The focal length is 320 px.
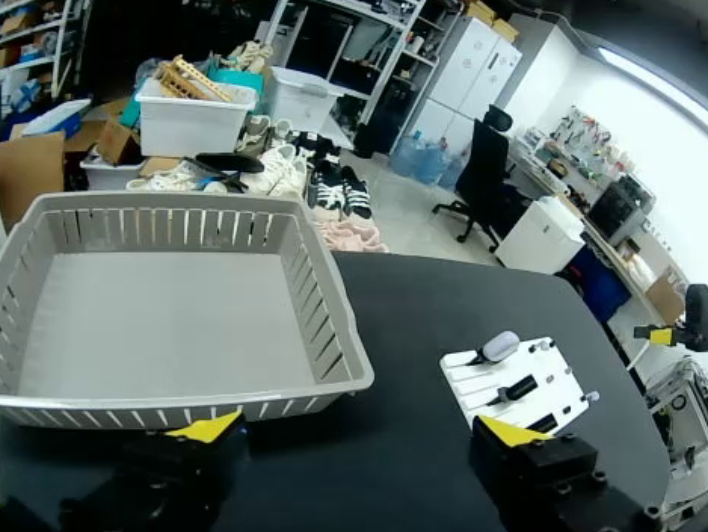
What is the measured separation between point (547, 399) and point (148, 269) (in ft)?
1.860

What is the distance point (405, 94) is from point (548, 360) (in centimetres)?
313.6

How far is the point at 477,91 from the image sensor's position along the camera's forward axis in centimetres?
295.0

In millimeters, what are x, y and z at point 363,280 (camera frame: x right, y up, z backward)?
(12, -20, -438)

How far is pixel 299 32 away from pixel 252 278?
280.8 centimetres

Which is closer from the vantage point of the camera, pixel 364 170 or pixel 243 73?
pixel 243 73

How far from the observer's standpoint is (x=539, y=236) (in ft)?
7.023

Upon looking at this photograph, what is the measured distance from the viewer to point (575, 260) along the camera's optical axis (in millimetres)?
2448

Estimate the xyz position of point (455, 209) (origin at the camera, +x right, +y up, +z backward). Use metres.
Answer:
(0.911, 0.529, -2.773)

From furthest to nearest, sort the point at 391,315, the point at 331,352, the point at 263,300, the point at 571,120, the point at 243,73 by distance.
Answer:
the point at 571,120, the point at 243,73, the point at 391,315, the point at 263,300, the point at 331,352

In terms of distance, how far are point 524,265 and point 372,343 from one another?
7.742 ft

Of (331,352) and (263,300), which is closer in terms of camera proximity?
(331,352)

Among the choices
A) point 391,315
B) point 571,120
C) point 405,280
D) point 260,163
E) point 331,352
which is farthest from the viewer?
point 571,120

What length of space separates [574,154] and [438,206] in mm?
1897

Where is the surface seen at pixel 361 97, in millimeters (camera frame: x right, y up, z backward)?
(63, 1691, -2874)

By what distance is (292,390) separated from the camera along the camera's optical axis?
205mm

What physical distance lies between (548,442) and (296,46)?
3.070 m

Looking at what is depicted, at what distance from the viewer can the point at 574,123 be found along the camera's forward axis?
280.1 cm

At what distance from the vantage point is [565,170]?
2901 mm

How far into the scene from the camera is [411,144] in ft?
9.448

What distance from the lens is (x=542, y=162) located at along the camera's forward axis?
313.9 cm

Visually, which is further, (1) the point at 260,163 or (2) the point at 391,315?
(1) the point at 260,163

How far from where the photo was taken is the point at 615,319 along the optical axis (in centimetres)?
231.7
